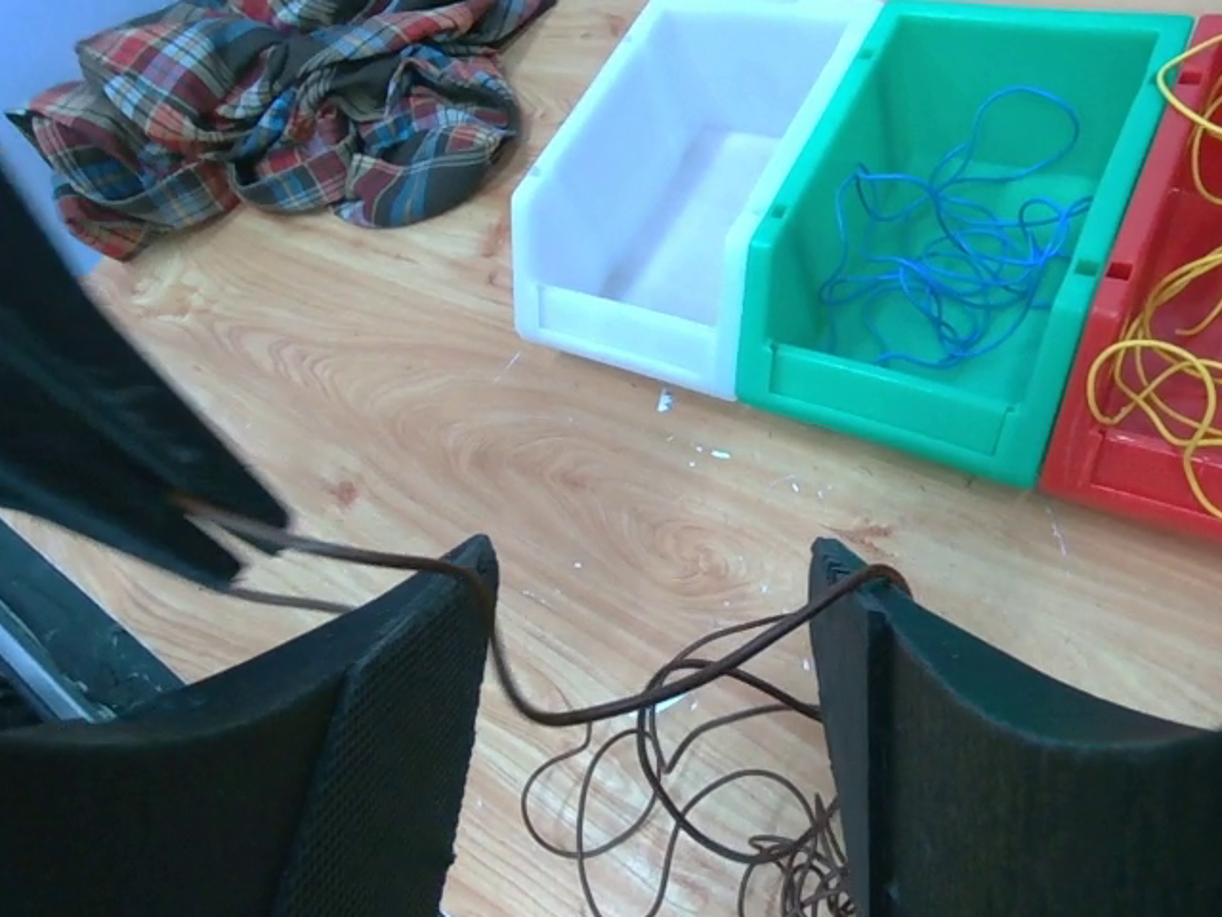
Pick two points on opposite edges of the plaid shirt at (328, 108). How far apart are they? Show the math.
True size ≈ 30.4 cm
Edges: (30, 144), (508, 87)
Size in pixels = √((508 − 30)² + (144 − 87)²) = 481 px
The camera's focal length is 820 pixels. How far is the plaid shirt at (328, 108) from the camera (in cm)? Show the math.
Distance = focal length × true size / size in pixels = 820 × 30.4 / 481 = 51.8 cm
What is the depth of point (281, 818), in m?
0.07
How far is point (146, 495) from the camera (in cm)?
9.9
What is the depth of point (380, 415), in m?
0.44
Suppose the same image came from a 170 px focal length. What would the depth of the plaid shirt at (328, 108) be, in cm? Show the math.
Distance = focal length × true size / size in pixels = 170 × 30.4 / 481 = 10.7 cm
